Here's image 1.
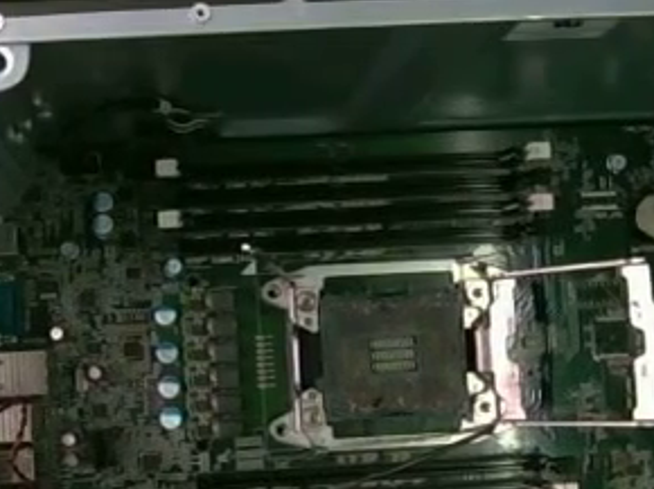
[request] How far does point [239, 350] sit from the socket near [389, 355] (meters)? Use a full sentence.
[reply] The direct distance between the socket near [389, 355] and point [239, 350] works out to 0.060 metres.
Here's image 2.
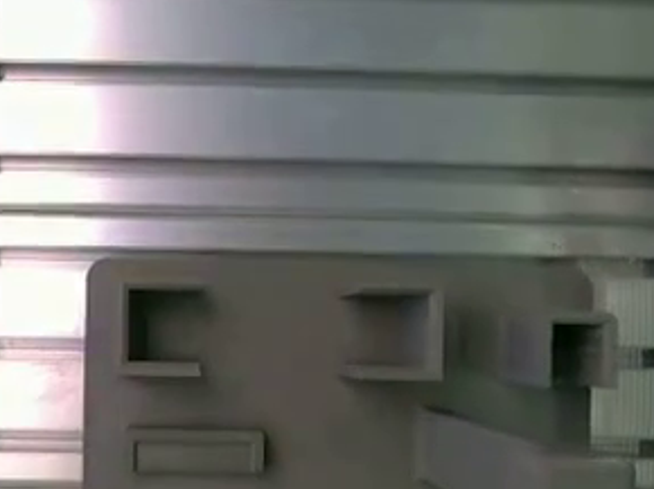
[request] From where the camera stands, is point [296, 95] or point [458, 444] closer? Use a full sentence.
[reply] Between point [296, 95] and point [458, 444], the one that comes first in depth is point [458, 444].
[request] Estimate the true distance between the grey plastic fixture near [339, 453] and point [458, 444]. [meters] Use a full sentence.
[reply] In the real scene, the grey plastic fixture near [339, 453] and point [458, 444] are separated by 0.062 metres, point to point.
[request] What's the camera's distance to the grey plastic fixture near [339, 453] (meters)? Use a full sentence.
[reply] The distance between the camera and the grey plastic fixture near [339, 453] comes out to 0.377 metres.
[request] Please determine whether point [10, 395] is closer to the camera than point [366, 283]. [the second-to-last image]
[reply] yes
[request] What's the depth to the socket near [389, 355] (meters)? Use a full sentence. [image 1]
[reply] The socket near [389, 355] appears at a camera distance of 0.366 metres.
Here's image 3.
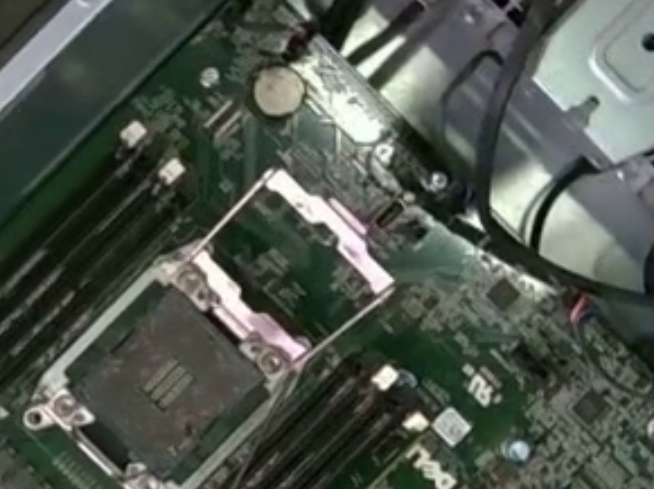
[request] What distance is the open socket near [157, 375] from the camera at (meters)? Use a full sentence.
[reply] In camera coordinates, the open socket near [157, 375] has a depth of 0.346 metres.
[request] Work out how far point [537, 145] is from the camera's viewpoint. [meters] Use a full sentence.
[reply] Along the camera's viewing axis, point [537, 145] is 0.400 metres out.
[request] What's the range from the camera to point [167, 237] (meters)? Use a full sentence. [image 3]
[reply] Point [167, 237] has a depth from the camera of 0.352 metres.
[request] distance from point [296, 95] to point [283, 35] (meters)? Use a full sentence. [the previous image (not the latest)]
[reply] A string stretched from point [296, 95] to point [283, 35] would measure 0.027 metres.
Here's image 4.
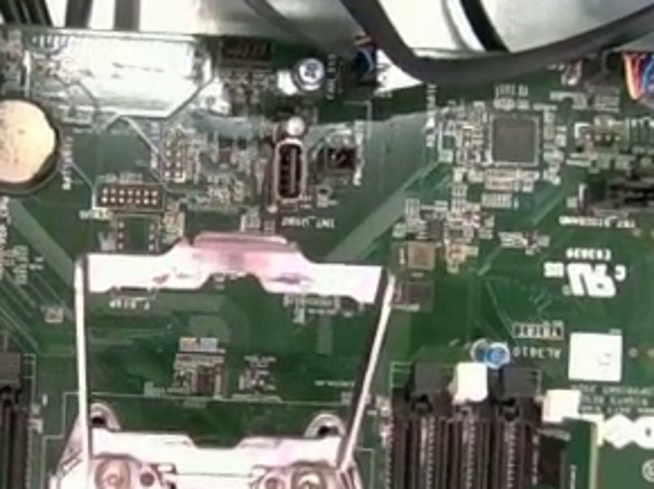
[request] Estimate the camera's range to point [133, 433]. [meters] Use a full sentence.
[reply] Seen from the camera, point [133, 433] lies at a depth of 0.203 metres.
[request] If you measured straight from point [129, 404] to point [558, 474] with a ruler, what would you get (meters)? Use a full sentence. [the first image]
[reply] The segment joining point [129, 404] and point [558, 474] has a length of 0.172 metres.
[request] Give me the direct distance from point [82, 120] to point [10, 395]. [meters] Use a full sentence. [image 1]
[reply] Between point [82, 120] and point [10, 395], the distance is 0.103 metres.
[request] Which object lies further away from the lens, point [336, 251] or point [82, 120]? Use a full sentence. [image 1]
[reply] Of point [336, 251] and point [82, 120], the camera is farther from point [336, 251].
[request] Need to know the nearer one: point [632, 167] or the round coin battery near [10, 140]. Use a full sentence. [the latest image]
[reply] From the camera's viewpoint, the closer of point [632, 167] and the round coin battery near [10, 140] is the round coin battery near [10, 140].
